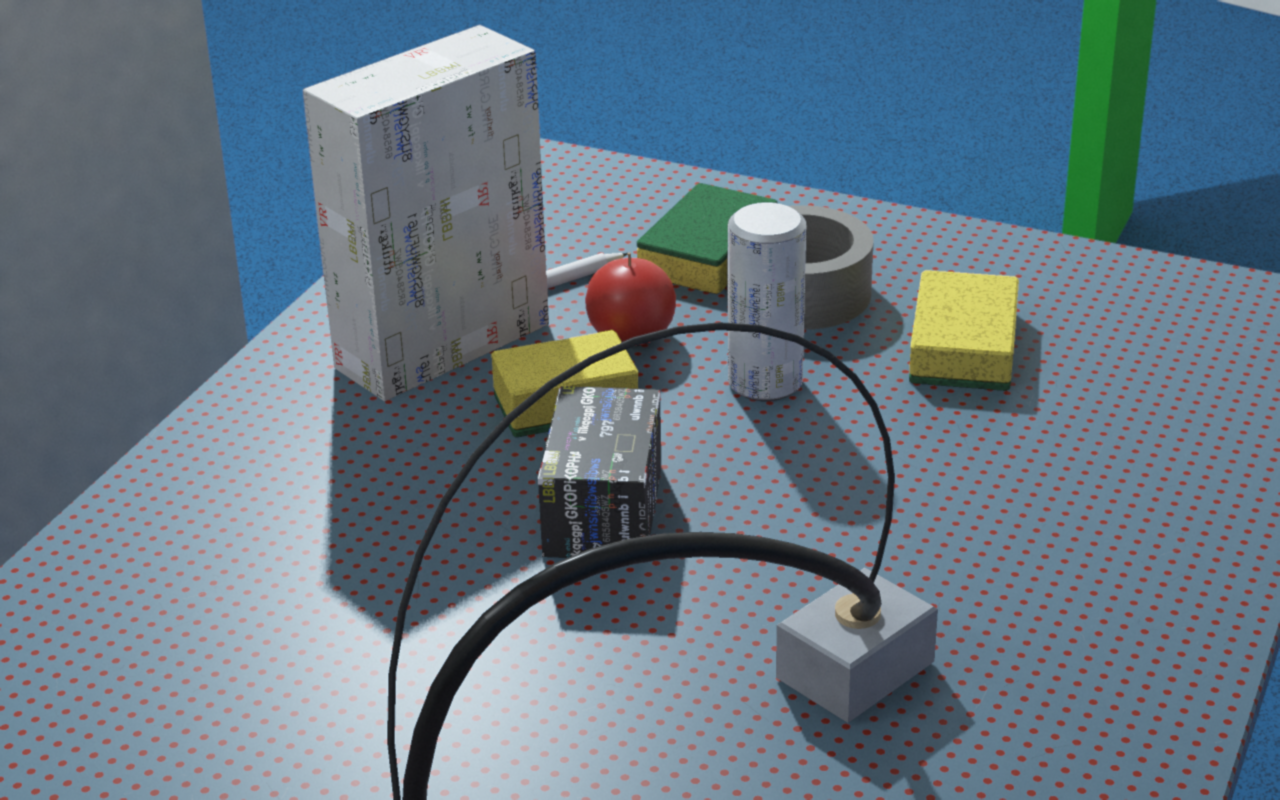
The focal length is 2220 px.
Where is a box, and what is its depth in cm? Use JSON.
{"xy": [429, 208], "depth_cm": 153.1}
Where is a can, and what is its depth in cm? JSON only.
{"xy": [766, 299], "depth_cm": 151.7}
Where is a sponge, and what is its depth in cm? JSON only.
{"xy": [549, 362], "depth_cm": 154.6}
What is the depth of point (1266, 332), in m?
1.63
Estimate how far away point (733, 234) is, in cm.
150.6
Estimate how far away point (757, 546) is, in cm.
108.8
